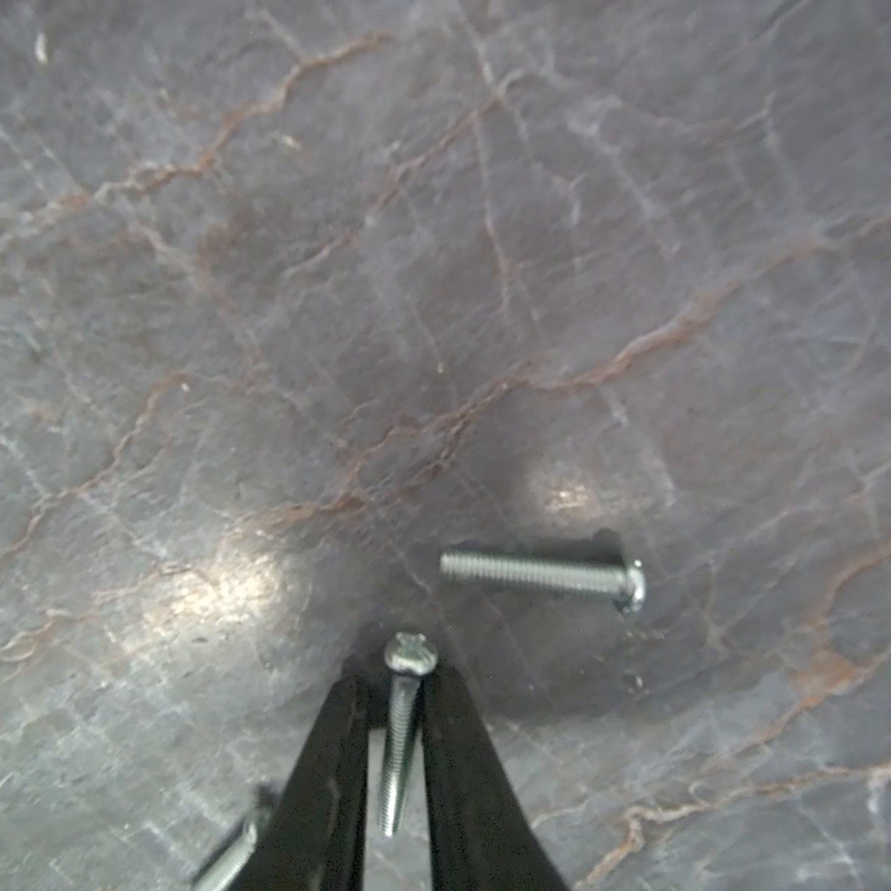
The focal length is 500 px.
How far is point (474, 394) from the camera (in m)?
0.082
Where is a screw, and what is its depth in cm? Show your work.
Location: (618, 583)
Edges: (445, 576), (646, 588)
Size in the image = sqrt((646 - 445)^2 + (588 - 576)^2) = 201 px
Physical size: about 3.6 cm
Distance = focal length * physical size / size in the image = 500 * 3.6 / 201 = 9.0 cm
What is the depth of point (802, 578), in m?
0.089
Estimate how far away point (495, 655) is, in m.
0.095
